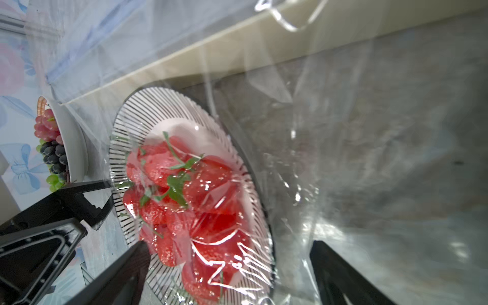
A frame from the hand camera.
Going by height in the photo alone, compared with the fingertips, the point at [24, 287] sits lower.
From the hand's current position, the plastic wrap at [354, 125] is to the right.
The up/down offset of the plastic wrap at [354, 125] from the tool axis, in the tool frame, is 6 cm up.
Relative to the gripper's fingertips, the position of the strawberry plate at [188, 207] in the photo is higher.
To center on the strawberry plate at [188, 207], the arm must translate left.
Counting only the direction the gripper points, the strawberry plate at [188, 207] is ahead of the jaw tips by 3 cm.
